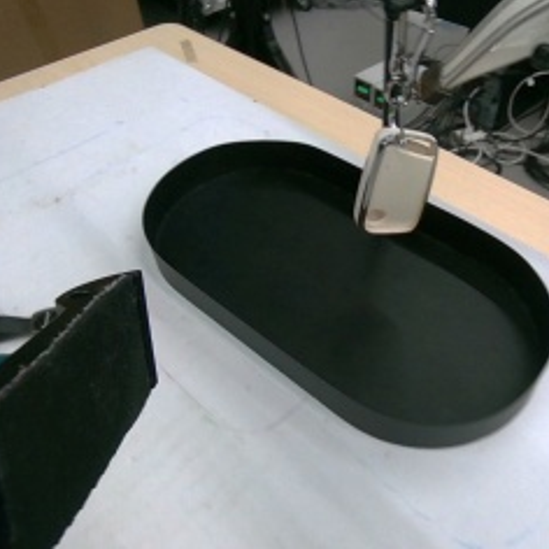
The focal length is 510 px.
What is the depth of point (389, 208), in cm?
29.2
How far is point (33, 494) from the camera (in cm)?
6.0
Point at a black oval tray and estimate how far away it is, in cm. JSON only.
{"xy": [403, 322], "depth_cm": 32.3}
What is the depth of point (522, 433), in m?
0.27
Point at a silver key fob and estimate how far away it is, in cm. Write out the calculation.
Position in the image: (401, 164)
Edges: (364, 173), (429, 191)
Span in pixels = √((429 - 364)² + (191 - 173)²) = 67 px
Physical span ≈ 3.8 cm
Distance from the camera = focal length × physical span / span in pixels = 510 × 3.8 / 67 = 28.9 cm
